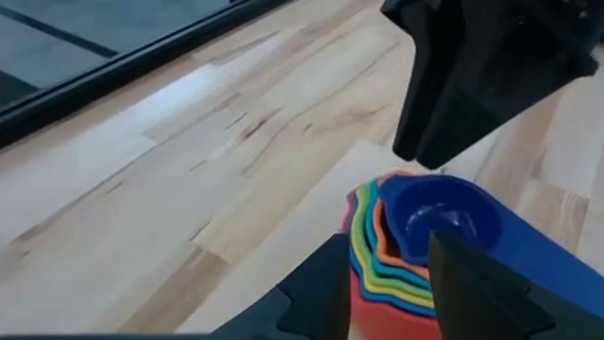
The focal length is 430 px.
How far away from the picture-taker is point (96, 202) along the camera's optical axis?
31.0 centimetres

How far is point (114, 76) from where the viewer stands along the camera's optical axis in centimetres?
41.8

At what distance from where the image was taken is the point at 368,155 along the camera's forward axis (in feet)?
1.097

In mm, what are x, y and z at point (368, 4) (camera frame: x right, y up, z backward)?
(90, 223, -569)

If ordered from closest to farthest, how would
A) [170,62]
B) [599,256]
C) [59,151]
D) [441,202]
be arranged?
1. [441,202]
2. [599,256]
3. [59,151]
4. [170,62]

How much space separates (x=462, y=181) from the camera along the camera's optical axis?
0.206 meters

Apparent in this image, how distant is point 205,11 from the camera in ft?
9.440

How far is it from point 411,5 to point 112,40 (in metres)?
2.707

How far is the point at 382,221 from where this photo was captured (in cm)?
19.3

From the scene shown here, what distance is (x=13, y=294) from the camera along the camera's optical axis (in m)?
0.258

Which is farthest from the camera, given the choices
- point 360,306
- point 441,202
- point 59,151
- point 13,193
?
point 59,151

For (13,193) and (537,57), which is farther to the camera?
(13,193)

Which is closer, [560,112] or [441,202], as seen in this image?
[441,202]

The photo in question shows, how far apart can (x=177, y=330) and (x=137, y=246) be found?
7.0 cm

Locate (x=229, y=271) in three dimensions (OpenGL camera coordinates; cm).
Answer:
(-4.3, -6.1, -26.2)

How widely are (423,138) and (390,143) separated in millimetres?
163

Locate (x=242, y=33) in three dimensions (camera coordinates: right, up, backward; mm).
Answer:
(-68, 159, -508)

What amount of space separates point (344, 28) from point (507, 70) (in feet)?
1.212

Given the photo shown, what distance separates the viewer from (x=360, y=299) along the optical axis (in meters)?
0.182

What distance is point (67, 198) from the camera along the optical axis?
315 millimetres

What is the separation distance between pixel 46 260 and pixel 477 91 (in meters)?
0.266

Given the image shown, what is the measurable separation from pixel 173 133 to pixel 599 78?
42.4 centimetres

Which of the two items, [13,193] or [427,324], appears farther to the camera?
[13,193]
